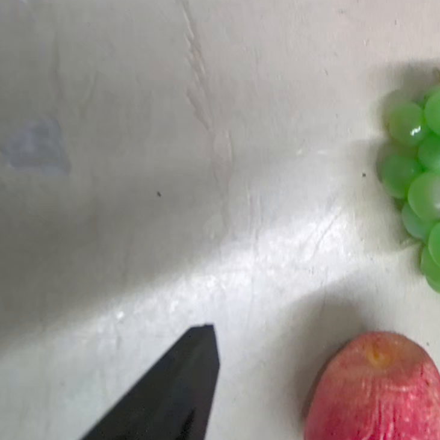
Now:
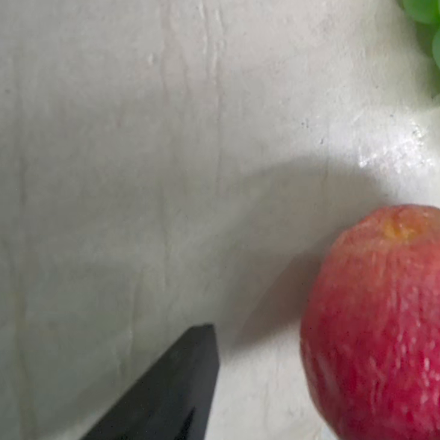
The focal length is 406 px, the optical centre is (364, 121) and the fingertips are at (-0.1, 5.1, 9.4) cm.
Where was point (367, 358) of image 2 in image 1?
out of view
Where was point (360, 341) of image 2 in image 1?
out of view
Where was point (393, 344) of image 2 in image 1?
out of view
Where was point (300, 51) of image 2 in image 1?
[310, 219]
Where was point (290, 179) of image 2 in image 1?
[298, 313]
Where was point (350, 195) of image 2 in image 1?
[339, 321]
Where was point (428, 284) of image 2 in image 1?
[399, 402]
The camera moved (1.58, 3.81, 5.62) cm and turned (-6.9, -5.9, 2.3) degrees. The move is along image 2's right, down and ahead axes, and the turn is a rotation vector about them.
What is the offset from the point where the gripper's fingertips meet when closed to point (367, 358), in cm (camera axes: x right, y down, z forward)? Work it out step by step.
Match in image 1: out of view, so can't triangulate
Depth ~ 8.4 cm
Right of the camera ~ 0.1 cm
Down from the camera ~ 4.6 cm
From the fingertips = (right, down, depth) - fingertips = (0.1, 4.6, 8.4) - (-0.1, 5.1, 9.4) = (0.2, -0.5, -1.0) cm
Between the fingers? yes
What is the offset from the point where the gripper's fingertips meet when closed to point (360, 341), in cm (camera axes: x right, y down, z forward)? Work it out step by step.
Match in image 1: out of view, so can't triangulate
Depth ~ 8.6 cm
Right of the camera ~ -0.1 cm
Down from the camera ~ 4.4 cm
From the fingertips = (right, down, depth) - fingertips = (-0.1, 4.4, 8.6) - (-0.1, 5.1, 9.4) = (0.0, -0.7, -0.8) cm
Between the fingers? yes
